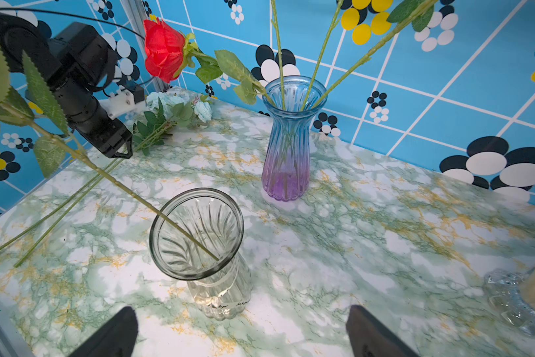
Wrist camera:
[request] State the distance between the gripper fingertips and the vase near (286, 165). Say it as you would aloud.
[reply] thirty-five centimetres
